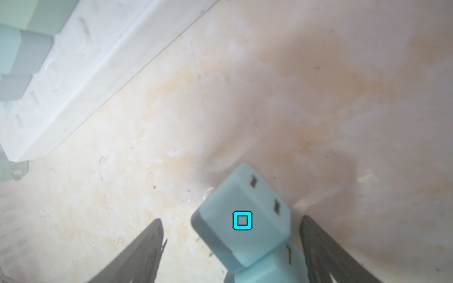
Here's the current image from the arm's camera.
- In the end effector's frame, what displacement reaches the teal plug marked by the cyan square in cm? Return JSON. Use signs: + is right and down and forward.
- {"right_cm": 0.8, "down_cm": -1.6, "forward_cm": -0.7}
